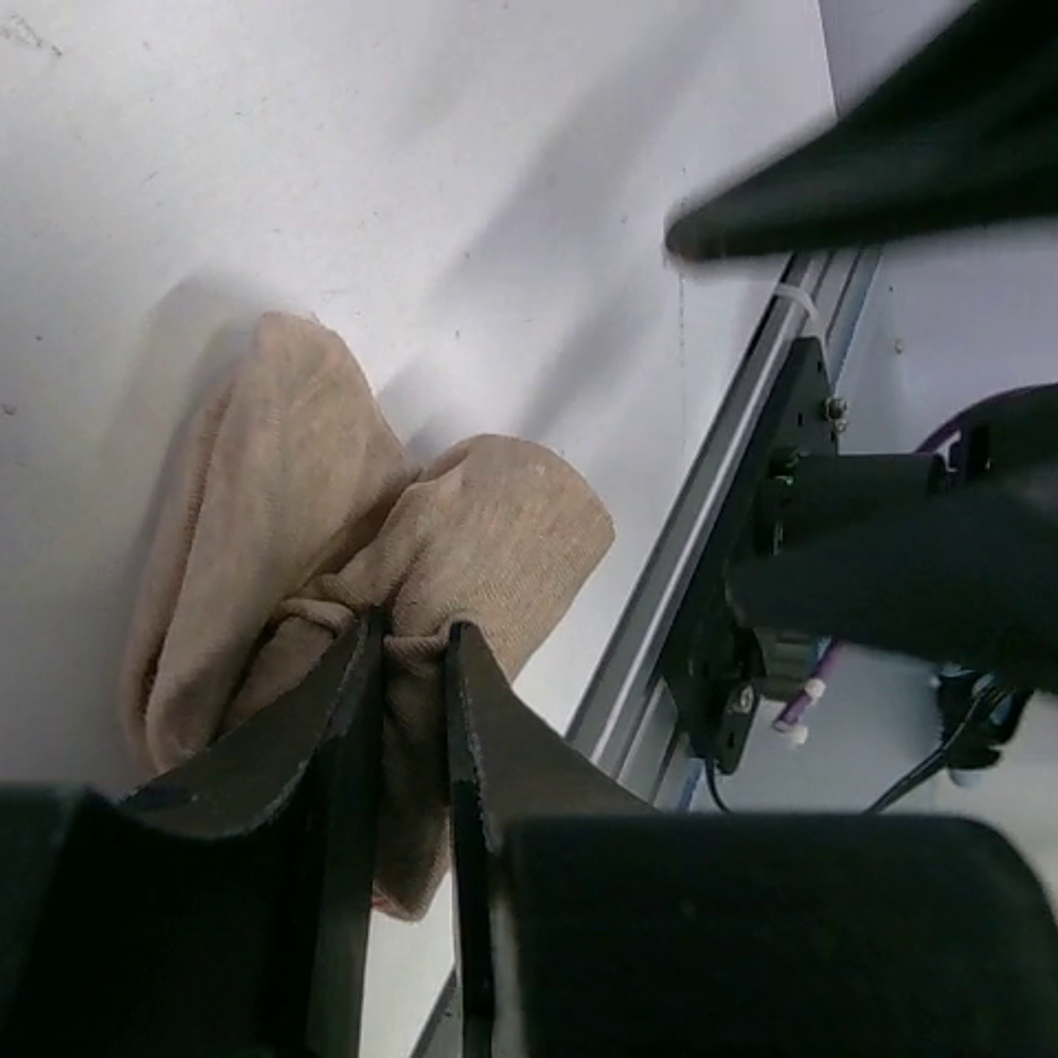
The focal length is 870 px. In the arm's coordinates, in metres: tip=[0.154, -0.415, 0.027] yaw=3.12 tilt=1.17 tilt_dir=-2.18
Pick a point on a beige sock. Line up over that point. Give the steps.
Beige sock: at (474, 530)
Going straight down, the gripper lands at: (330, 627)
Gap right in the picture ≈ 0.004 m
Gap up in the picture ≈ 0.019 m
Picture right, in the arm's axes = (cos(yaw), sin(yaw)) = (cos(3.12), sin(3.12)) = (-1.000, 0.022)
Picture up, in the arm's axes = (-sin(yaw), cos(yaw)) = (-0.022, -1.000)
Move = gap right * picture right + gap up * picture up = 0.004 * (-1.000, 0.022) + 0.019 * (-0.022, -1.000) = (-0.004, -0.019) m
Target = tip + move = (0.154, -0.415) + (-0.004, -0.019) = (0.150, -0.434) m
Distance to move = sqrt((-0.004)^2 + (-0.019)^2) = 0.019 m
Lined up before the move (within 0.02 m)? 0.019 < 0.02, so yes
